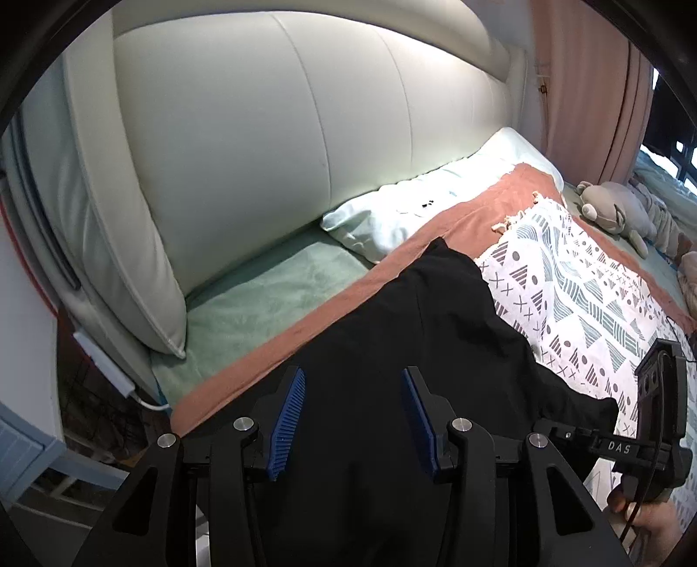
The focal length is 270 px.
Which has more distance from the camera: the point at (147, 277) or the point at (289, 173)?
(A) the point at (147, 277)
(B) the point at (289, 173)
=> B
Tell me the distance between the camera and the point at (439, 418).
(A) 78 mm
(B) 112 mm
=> A
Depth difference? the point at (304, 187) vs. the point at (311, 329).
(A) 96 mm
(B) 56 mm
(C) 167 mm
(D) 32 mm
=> A
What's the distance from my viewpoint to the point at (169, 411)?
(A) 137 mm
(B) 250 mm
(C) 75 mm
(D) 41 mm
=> B
